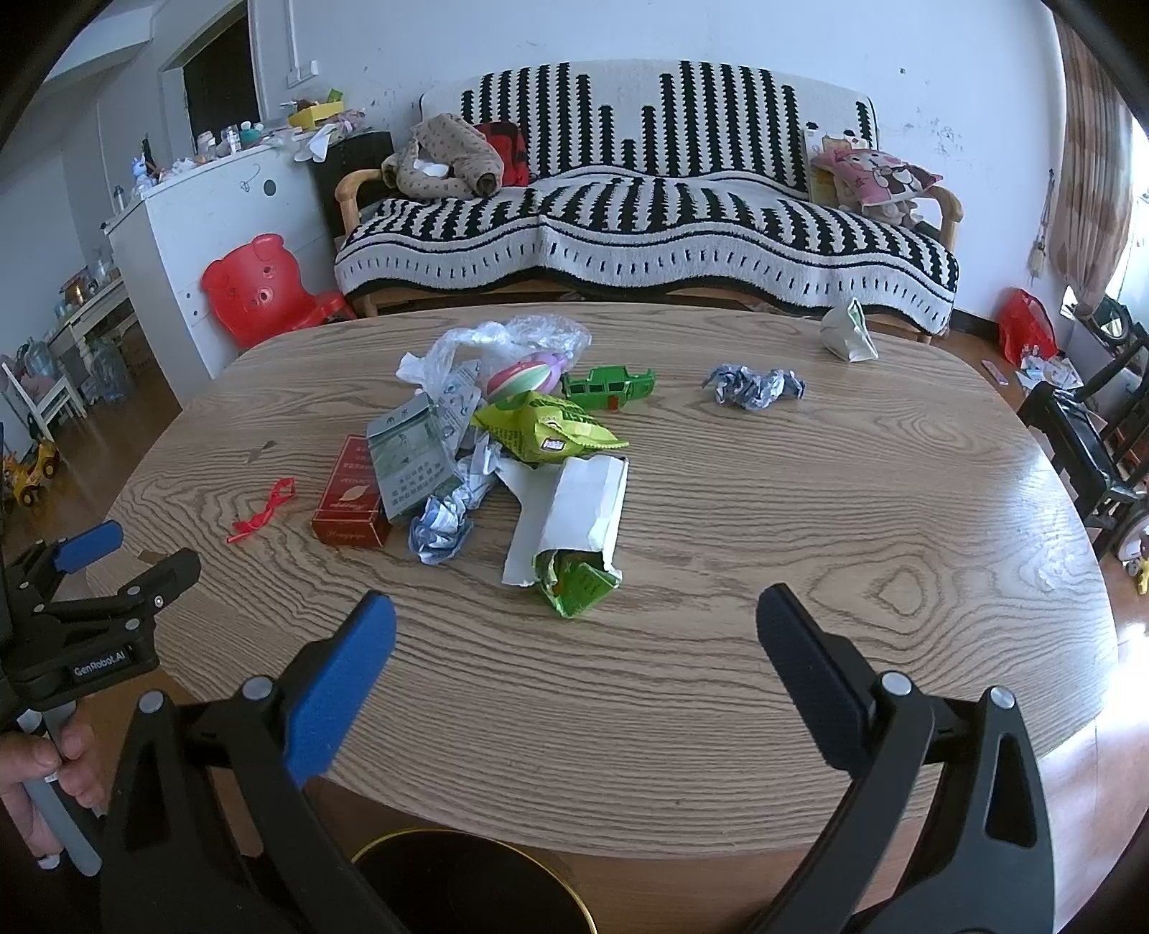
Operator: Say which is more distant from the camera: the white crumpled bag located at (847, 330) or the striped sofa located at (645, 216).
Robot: the striped sofa
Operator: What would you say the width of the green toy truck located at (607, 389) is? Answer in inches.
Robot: about 1.4 inches
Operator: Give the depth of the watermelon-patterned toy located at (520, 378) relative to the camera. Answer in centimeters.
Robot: about 32.2 centimeters
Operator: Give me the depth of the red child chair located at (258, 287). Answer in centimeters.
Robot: about 100.2 centimeters
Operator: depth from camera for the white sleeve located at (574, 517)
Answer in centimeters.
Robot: about 24.8 centimeters
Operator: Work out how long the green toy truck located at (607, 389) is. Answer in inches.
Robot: about 3.1 inches
